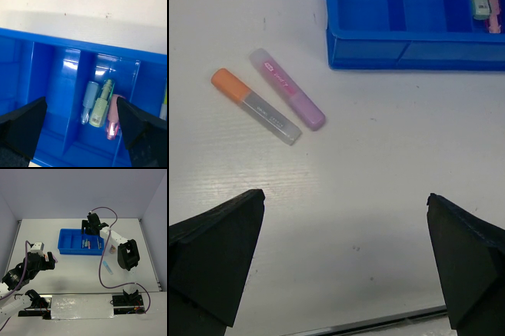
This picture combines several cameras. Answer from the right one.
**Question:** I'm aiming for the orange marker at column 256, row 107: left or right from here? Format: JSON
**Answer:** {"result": "left"}

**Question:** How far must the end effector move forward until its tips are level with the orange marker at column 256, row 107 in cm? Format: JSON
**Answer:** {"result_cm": 18.9}

